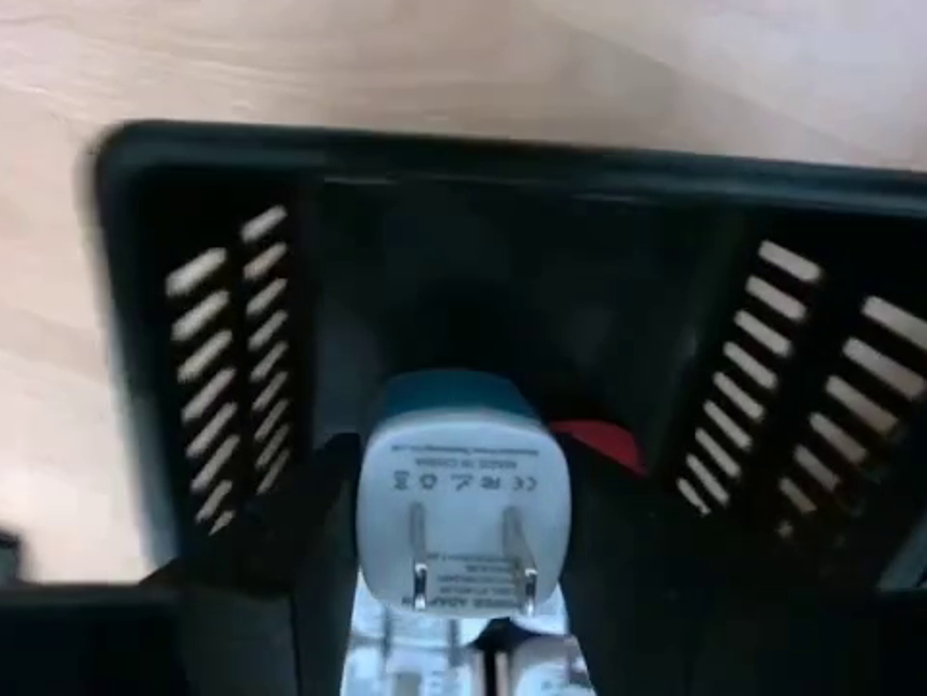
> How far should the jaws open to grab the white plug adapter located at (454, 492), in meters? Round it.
0.03 m
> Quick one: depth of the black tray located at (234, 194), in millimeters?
98 mm
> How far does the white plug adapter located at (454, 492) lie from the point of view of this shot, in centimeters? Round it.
9 cm
